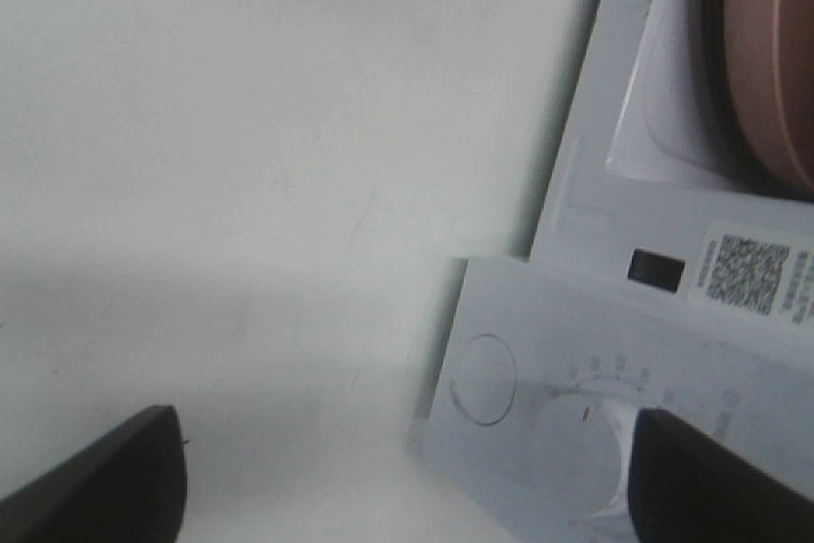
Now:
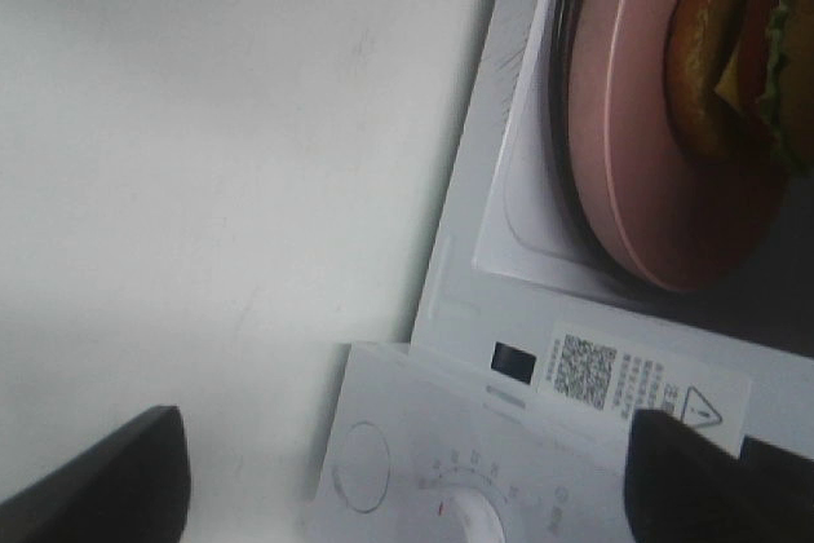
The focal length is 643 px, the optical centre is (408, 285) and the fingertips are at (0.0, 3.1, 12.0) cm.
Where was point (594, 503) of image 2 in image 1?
[773, 406]
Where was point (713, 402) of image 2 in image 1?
out of view
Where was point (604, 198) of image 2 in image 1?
[766, 90]
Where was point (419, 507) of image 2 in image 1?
[557, 414]
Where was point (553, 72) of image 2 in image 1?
out of view
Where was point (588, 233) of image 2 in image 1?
[732, 140]
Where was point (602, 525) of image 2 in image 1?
[782, 428]
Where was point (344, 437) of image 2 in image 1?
[462, 351]
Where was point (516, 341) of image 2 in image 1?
[659, 247]
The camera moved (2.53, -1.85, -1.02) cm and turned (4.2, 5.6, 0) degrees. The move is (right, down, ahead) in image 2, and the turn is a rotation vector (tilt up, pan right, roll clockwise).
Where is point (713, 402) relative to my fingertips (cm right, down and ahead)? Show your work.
Match in image 1: out of view, so can't triangulate
Depth by eye ≈ 17.5 cm
Right of the camera = (x − centre x) × depth ÷ focal length = (713 − 408) × 17.5 ÷ 643 = 8.3 cm
Down from the camera = (y − centre y) × depth ÷ focal length = (402 − 285) × 17.5 ÷ 643 = 3.2 cm
From the fingertips = (right, down, depth) − fingertips = (8.3, 3.2, 17.5) − (0.0, 3.1, 12.0) = (8.3, 0.1, 5.5) cm
Between the fingers? no
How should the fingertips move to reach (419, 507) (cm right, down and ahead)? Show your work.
Match in image 1: (557, 414)
Lens distortion: small
Without the rotation = (557, 414) rotated by (-4.2, -5.6, 0) degrees = (494, 461)
Parallax in x = 494 − 419 = 75 px
Pixels from centre = 494 − 408 = 86 px
Depth = (focal length × move right − pixels from centre × move ahead) ÷ parallax = (643 × 2.53 − 86 × (-1.02)) ÷ 75 = (1626.79 − (-87.72)) ÷ 75 = 1714.51 ÷ 75 = 22.9 cm
Right of the camera = (x − centre x) × depth ÷ focal length = (419 − 408) × 22.9 ÷ 643 = 0.4 cm
Down from the camera = (y − centre y) × depth ÷ focal length = (507 − 285) × 22.9 ÷ 643 = 7.9 cm
From the fingertips = (right, down, depth) − fingertips = (0.4, 7.9, 22.9) − (0.0, 3.1, 12.0) = (0.4, 4.8, 10.9) cm
Between the fingers? no
